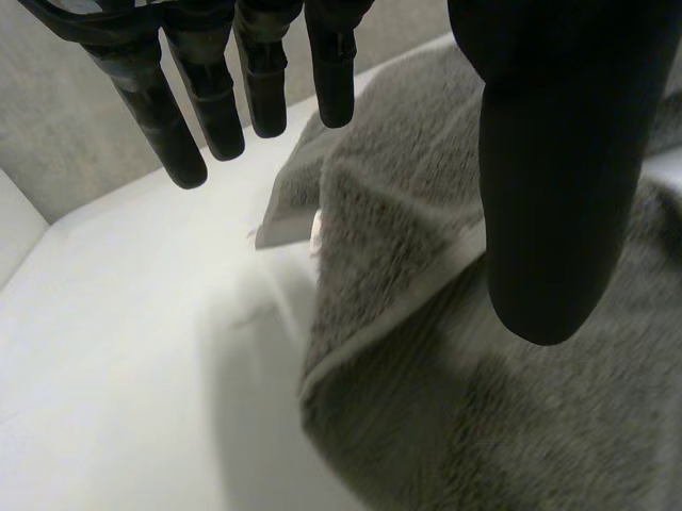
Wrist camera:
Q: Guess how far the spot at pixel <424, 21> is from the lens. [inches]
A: About 30.1 in.
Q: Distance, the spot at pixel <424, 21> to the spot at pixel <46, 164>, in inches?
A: About 27.2 in.
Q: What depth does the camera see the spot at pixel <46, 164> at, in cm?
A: About 65.1 cm.
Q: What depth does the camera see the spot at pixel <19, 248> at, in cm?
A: About 55.0 cm.
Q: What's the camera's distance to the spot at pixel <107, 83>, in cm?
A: About 63.5 cm.
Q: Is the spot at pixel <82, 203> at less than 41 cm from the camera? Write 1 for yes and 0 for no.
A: 0
